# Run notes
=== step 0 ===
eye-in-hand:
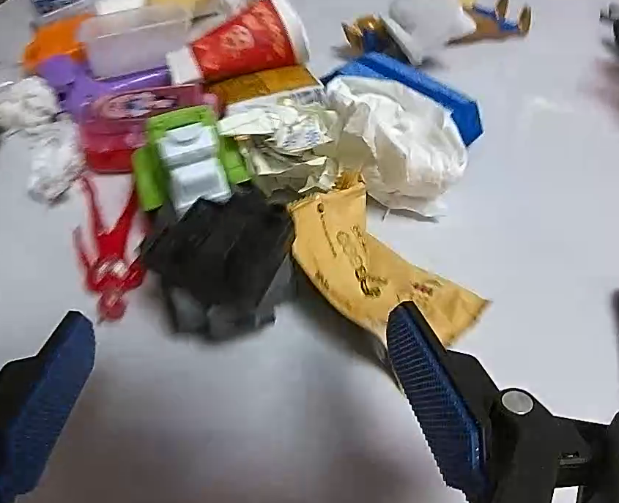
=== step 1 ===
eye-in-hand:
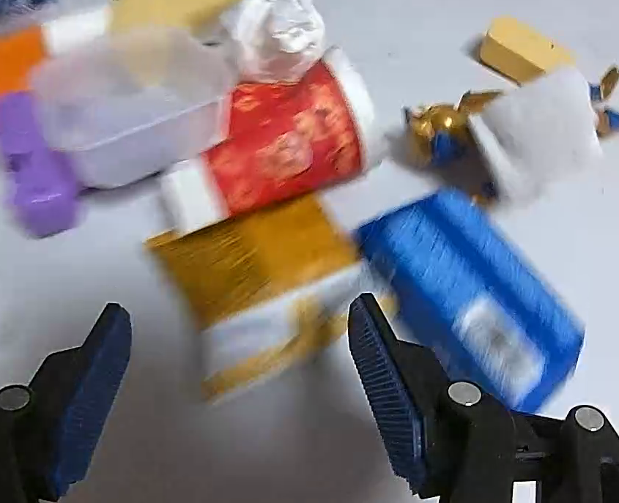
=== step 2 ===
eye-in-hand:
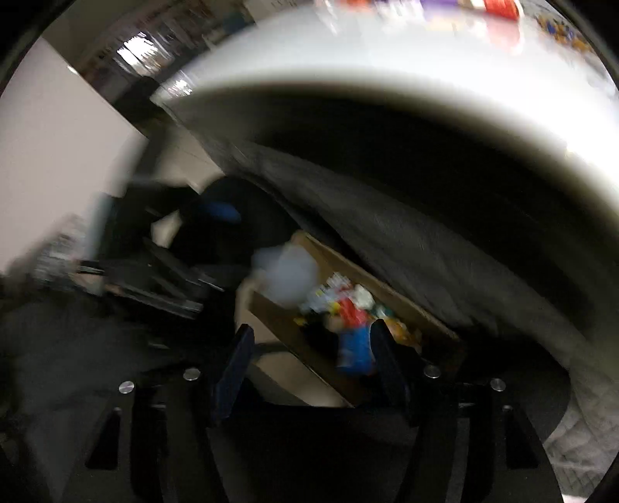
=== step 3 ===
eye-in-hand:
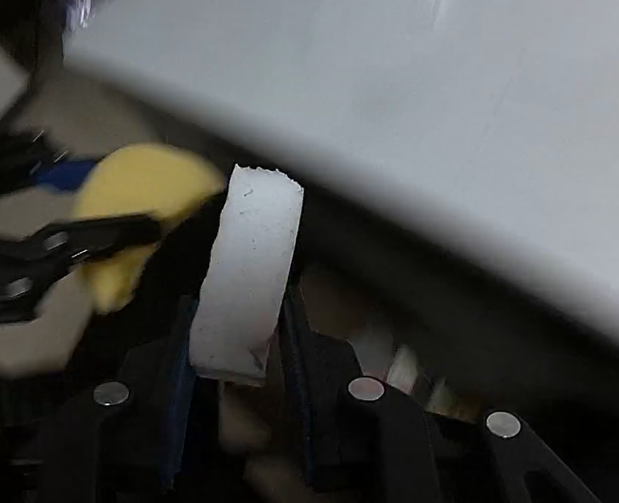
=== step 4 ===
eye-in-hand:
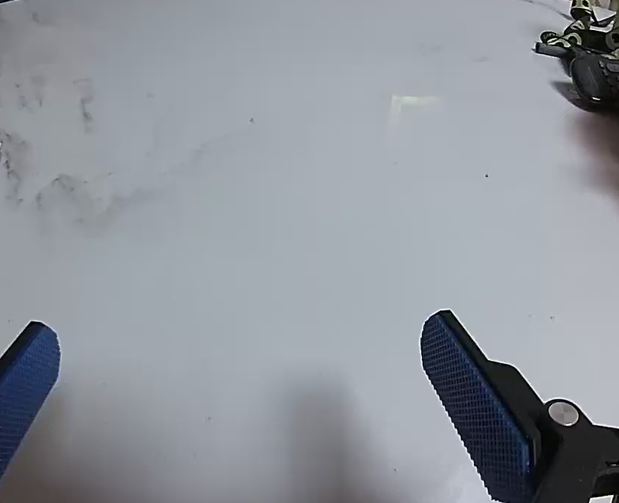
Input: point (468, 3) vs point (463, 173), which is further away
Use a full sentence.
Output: Of point (468, 3) and point (463, 173), the one farther from the camera is point (468, 3).
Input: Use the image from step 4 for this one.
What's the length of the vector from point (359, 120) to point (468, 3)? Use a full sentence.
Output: Measured point to point, point (359, 120) and point (468, 3) are 0.306 m apart.
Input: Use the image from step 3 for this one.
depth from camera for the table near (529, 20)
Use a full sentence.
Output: Looking through the camera, the table near (529, 20) is about 0.163 m away.
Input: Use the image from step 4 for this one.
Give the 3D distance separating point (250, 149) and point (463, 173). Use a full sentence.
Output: Going straight from point (250, 149) to point (463, 173) covers 0.109 m.
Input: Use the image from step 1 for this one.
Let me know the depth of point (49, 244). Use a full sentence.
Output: The estimated depth of point (49, 244) from the camera is 0.153 m.
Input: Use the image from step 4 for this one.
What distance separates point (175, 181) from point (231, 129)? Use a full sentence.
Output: The real-world distance between point (175, 181) and point (231, 129) is approximately 0.049 m.
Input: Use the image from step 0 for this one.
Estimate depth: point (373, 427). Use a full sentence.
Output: Point (373, 427) is at a depth of 0.129 m.
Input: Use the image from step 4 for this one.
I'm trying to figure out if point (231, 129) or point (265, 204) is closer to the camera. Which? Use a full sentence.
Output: Of point (231, 129) and point (265, 204), the shallower in depth is point (265, 204).
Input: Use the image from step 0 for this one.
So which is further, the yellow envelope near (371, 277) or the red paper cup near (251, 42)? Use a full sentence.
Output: Between the red paper cup near (251, 42) and the yellow envelope near (371, 277), the one that lies farther from the camera is the red paper cup.
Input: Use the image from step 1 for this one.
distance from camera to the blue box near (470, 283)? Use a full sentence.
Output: Seen from the camera, the blue box near (470, 283) lies at a depth of 0.126 m.
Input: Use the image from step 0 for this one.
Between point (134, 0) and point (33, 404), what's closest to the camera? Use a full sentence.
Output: Of point (134, 0) and point (33, 404), the one in front from the camera's view is point (33, 404).
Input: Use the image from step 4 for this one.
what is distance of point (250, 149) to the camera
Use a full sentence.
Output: The camera sees point (250, 149) at a depth of 0.223 m.
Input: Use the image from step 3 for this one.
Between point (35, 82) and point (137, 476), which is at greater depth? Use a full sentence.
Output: Between point (35, 82) and point (137, 476), the more distant from the lens is point (35, 82).
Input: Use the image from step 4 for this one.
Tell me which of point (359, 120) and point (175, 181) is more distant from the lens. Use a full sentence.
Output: In terms of distance to the camera, between point (359, 120) and point (175, 181) the larger belongs to point (359, 120).
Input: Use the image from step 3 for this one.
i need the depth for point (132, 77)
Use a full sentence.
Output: Measured from the camera, point (132, 77) is 0.278 m away.
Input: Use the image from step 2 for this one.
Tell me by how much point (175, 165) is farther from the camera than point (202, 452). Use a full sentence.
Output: Taking point (202, 452) as the reference, point (175, 165) is farther away by 1.481 m.
